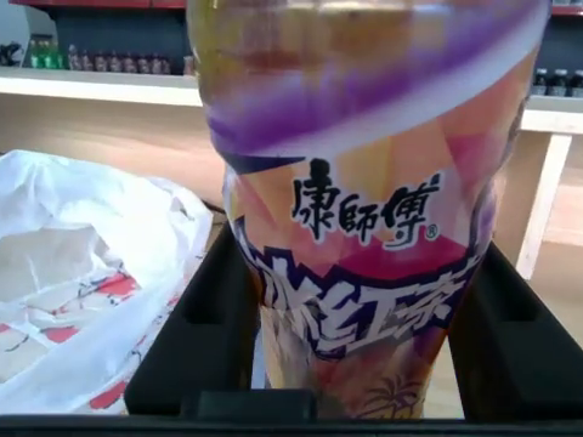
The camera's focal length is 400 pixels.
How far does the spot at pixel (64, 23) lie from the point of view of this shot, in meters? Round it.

Its depth is about 1.99 m.

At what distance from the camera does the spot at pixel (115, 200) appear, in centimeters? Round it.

I'd say 43 cm.

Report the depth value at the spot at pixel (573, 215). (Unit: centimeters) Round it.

Roughly 45 cm.

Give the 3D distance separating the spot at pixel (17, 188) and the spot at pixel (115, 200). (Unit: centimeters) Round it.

roughly 9 cm

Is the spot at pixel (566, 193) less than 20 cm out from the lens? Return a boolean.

false

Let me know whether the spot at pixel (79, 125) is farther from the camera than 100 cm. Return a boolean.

false

